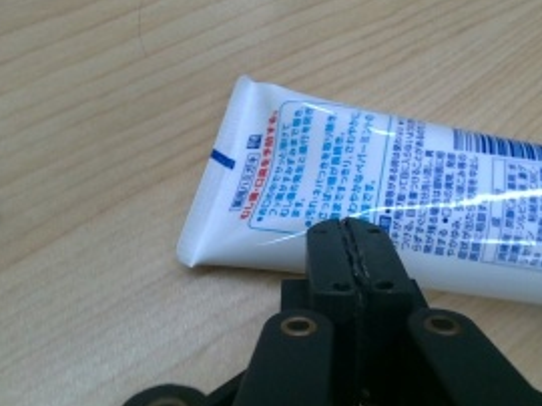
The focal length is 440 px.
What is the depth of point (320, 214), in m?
0.101
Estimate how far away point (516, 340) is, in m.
0.123
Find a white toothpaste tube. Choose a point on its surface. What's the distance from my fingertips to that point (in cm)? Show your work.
Where the fingertips would meet: at (334, 260), depth ≈ 11.4 cm
White toothpaste tube: at (526, 222), depth ≈ 11.3 cm
Forward = object depth − fingertip depth = 11.3 − 11.4 = -0.1 cm
Right of the fingertips ≈ 5.0 cm
Down from the fingertips ≈ -1.0 cm
Distance = √(forward² + right² + down²) = √((-0.1)² + 5.0² + (-1.0)²) = 5.1 cm
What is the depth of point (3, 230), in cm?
12.0
